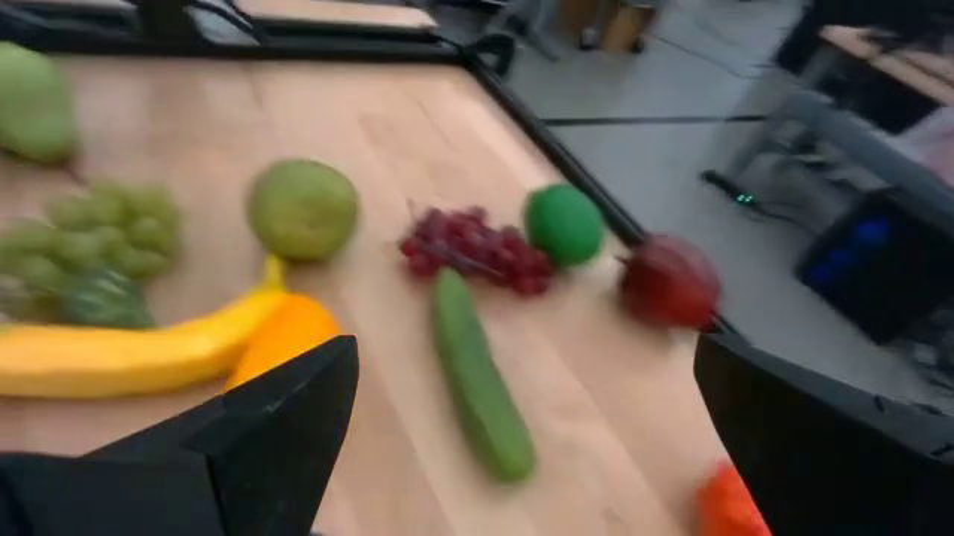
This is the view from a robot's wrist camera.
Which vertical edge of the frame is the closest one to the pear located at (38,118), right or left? left
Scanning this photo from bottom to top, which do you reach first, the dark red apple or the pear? the dark red apple
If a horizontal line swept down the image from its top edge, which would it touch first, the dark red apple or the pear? the pear
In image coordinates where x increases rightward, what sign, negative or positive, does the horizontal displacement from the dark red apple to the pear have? negative
